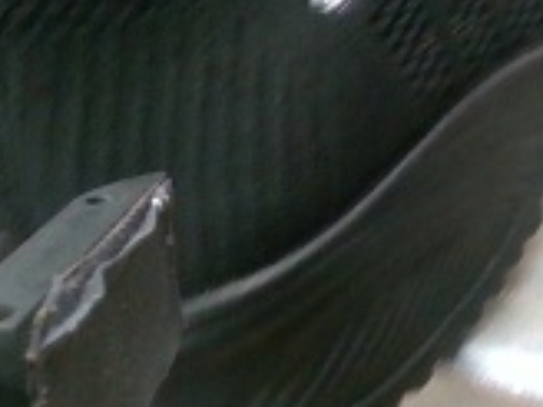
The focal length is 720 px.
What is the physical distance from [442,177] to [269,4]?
0.167ft

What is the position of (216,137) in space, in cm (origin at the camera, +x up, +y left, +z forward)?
(1.4, 1.0, 14.9)

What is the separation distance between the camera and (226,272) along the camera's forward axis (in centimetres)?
14.9

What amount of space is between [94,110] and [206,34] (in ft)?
0.092

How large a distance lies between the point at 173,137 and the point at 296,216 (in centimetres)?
3.0

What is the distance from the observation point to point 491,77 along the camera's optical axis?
0.152 metres

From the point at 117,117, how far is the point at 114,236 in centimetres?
7.4

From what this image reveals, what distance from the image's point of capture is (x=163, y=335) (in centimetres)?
9.6

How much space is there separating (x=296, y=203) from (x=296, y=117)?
0.017 metres

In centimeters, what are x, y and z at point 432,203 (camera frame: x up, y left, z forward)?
(0.0, -3.5, 15.2)

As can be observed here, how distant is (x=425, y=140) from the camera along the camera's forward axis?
14.8 cm

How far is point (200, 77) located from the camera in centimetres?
15.0

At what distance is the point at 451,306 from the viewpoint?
159mm

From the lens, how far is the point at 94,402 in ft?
0.262

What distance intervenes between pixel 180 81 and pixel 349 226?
0.045m

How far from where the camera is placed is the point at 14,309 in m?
0.072

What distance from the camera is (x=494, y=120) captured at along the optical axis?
0.154m

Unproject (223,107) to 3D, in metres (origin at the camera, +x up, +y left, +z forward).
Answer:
(0.020, 0.009, 0.149)
